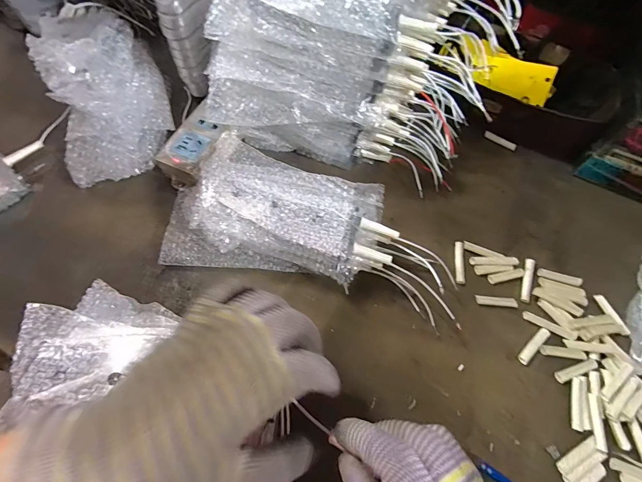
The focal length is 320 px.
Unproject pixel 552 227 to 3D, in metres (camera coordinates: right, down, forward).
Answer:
(0.256, -0.015, 0.358)

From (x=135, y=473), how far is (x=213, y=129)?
1.042ft

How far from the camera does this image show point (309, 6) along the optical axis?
252 mm

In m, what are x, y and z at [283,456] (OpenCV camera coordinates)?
(-0.021, 0.118, 0.177)

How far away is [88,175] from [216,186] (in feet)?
0.479

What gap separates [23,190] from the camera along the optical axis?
1.118 feet

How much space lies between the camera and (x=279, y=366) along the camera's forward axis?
16.8cm

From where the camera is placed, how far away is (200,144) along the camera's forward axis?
34.9 cm

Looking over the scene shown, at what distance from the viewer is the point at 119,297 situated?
0.240 m

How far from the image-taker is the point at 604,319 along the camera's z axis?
0.999 ft

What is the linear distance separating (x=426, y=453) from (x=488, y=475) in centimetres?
12.7

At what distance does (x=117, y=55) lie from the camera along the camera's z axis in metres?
0.336

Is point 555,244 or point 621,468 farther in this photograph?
point 555,244

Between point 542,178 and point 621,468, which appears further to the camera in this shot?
point 542,178

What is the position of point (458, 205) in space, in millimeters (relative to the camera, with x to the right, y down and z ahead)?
(156, -41, 368)

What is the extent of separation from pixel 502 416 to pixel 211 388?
25.4cm

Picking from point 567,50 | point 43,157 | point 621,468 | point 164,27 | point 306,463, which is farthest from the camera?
point 567,50

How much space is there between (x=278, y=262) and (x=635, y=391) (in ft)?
1.080

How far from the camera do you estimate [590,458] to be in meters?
0.256

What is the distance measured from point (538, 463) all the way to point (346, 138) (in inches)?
13.39

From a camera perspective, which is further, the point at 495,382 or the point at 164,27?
the point at 164,27

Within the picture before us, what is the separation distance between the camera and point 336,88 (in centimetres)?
29.5

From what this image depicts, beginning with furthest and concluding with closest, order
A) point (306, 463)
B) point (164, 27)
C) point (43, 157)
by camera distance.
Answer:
point (43, 157) → point (164, 27) → point (306, 463)
